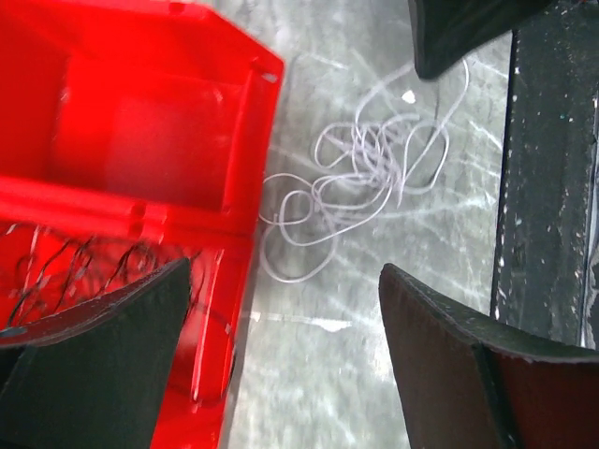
**Depth reading at the red bin at pixel (140, 150)?**
Approximately 27.2 cm

**What is the depth value of the black rail at pixel (552, 187)?**
Approximately 26.6 cm

**Camera distance of point (465, 268)?**
Approximately 26.8 cm

**If I'm looking through this camera, how far away is point (95, 174)?**
Approximately 27.2 cm

**Does point (90, 84) lie beyond 49 cm of the camera?**
No

**The red bin at pixel (140, 150) to the black rail at pixel (552, 187), how far?**
Approximately 30.6 cm

